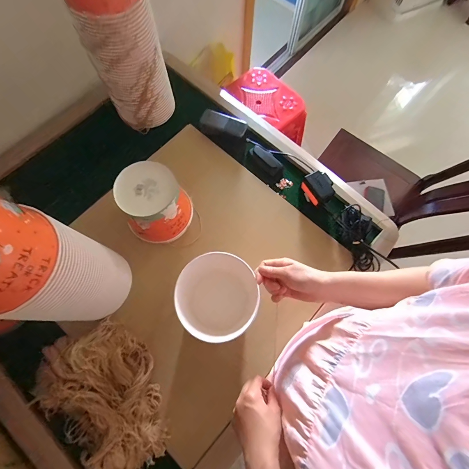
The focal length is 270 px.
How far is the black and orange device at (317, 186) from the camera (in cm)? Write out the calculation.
Edges: (308, 174), (327, 202)
True span ≈ 8.7 cm
Span in the image = √((327 − 308)² + (202 − 174)²) = 34 px
Depth = focal length × true span ÷ span in the image = 270 × 8.7 ÷ 34 = 69.1 cm
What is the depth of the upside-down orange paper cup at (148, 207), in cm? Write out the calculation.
Edges: (129, 165), (178, 238)
True span ≈ 20.4 cm
Span in the image = √((178 − 129)² + (238 − 165)²) = 88 px
Depth = focal length × true span ÷ span in the image = 270 × 20.4 ÷ 88 = 62.6 cm
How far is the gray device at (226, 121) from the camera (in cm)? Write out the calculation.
Edges: (199, 118), (245, 133)
True span ≈ 13.6 cm
Span in the image = √((245 − 199)² + (133 − 118)²) = 48 px
Depth = focal length × true span ÷ span in the image = 270 × 13.6 ÷ 48 = 76.5 cm
